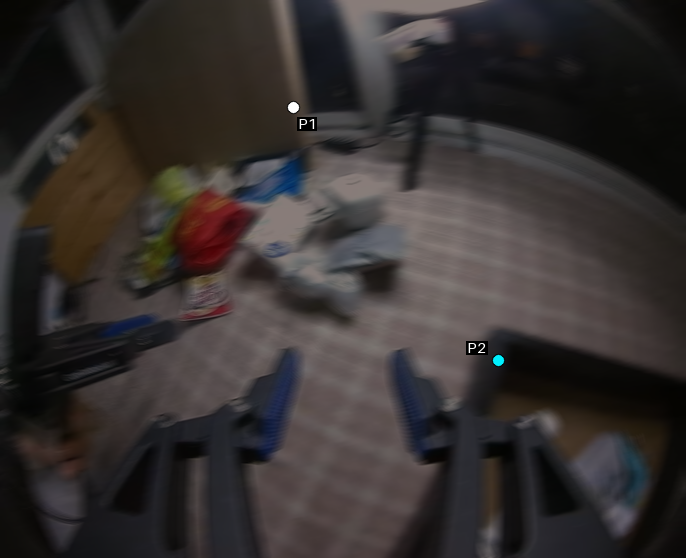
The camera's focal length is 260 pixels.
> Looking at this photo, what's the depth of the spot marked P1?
Measured from the camera, the spot marked P1 is 29.1cm away.
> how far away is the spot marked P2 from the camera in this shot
The camera depth at the spot marked P2 is 14.7cm.
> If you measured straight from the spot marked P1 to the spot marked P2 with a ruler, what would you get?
Going straight from the spot marked P1 to the spot marked P2 covers 36.3cm.
